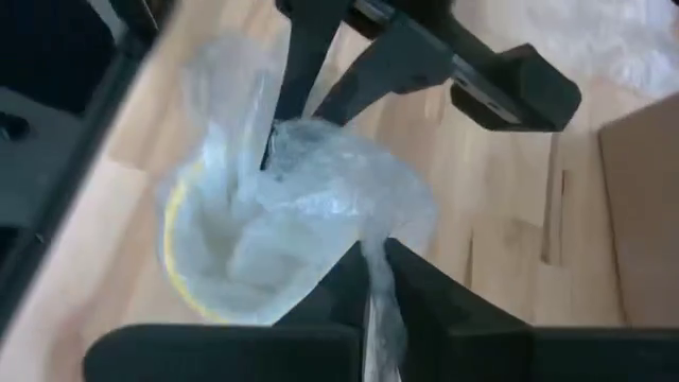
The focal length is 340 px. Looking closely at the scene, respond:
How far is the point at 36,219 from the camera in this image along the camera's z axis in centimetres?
22.6

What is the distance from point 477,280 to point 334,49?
240 millimetres

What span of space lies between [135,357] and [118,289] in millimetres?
238

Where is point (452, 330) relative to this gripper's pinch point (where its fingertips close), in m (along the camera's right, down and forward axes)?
(0.008, 0.004, -0.053)

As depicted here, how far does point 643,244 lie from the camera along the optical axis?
29.5cm

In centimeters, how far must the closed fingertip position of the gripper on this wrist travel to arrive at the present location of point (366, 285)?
3.7

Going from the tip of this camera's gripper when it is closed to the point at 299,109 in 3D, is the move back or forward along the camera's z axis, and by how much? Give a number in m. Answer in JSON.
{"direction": "forward", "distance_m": 0.029}

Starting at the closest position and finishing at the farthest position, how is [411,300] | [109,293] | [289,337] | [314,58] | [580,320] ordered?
[289,337], [411,300], [314,58], [109,293], [580,320]

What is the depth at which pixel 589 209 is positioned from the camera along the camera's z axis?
1.108 ft

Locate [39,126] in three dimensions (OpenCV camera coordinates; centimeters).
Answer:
(-21.1, -4.6, 23.9)

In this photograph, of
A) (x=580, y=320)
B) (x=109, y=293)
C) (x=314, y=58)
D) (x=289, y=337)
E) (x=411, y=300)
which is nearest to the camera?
(x=289, y=337)

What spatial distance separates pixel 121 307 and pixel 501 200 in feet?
1.033

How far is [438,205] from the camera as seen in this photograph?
11.82 inches

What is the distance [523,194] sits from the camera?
0.323 metres

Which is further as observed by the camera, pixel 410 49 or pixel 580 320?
pixel 580 320

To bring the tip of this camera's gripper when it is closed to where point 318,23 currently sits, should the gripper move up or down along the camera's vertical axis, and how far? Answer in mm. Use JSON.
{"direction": "up", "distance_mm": 82}

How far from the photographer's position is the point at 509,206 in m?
0.316

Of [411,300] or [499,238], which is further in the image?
[499,238]

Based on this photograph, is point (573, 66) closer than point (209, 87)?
No

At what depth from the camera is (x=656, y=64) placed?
398 mm

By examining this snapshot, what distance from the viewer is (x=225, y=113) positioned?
0.905 feet

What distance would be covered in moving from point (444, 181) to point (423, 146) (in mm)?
36

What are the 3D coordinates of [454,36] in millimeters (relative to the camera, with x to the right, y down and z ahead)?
(47, -63, 139)

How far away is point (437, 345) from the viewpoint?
2.38 inches

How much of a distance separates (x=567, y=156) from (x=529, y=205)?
0.247 ft

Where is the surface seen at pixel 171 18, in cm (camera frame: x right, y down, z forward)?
(-14.0, -14.4, 28.2)

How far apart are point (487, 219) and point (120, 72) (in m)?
0.325
